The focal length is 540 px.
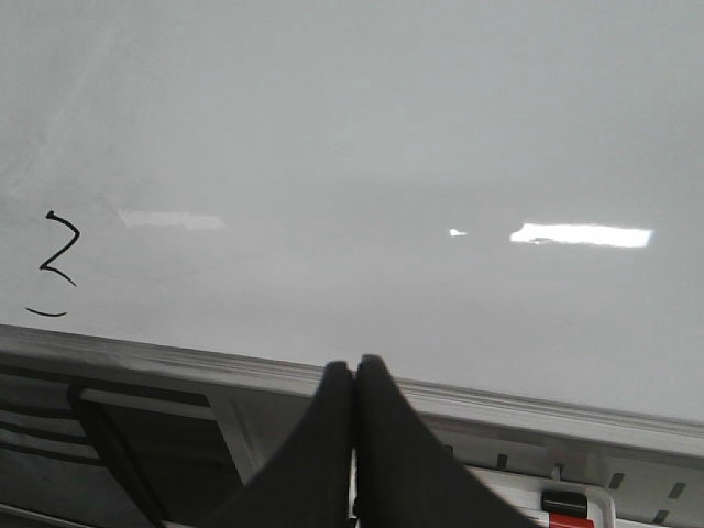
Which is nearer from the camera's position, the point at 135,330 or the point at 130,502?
the point at 135,330

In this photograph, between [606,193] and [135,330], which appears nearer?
[606,193]

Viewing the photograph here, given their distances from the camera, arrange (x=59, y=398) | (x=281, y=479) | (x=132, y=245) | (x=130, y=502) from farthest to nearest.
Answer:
(x=130, y=502) → (x=59, y=398) → (x=132, y=245) → (x=281, y=479)

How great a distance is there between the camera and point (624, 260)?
28.2cm

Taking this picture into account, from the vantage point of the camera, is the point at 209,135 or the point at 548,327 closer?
the point at 548,327

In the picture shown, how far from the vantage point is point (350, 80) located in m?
0.307

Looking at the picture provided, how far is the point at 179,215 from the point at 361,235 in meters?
0.119

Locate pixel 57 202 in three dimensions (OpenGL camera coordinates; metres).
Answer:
(-0.200, 0.033, -0.364)

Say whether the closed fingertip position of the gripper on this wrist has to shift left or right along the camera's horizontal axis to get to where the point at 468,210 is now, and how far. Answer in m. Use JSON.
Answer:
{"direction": "right", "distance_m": 0.061}

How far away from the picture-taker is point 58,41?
0.352 m

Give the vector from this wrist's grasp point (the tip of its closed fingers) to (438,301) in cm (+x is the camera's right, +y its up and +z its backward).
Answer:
(4.6, 0.4, -18.9)

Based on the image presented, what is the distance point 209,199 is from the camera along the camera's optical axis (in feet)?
1.105

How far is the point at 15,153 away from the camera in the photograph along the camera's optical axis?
0.368m

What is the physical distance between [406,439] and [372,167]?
241 mm

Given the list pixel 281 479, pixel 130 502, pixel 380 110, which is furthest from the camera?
pixel 130 502

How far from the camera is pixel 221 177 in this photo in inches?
13.12

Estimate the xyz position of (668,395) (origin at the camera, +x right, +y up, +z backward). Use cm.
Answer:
(16.2, -7.4, -28.2)

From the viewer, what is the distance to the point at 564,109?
11.08 inches

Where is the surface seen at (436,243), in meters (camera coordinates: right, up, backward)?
(0.045, 0.005, -0.304)

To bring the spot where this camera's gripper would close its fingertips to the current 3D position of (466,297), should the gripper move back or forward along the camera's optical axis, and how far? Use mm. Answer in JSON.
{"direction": "forward", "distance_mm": 185}

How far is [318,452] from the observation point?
0.256 feet

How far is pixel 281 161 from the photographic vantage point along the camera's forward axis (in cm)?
32.3

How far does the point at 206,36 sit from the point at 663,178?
26.7 cm

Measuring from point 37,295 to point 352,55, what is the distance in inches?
10.48

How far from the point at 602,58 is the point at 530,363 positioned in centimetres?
16.3

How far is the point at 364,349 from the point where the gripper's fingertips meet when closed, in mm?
204

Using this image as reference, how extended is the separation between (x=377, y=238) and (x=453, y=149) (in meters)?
0.066
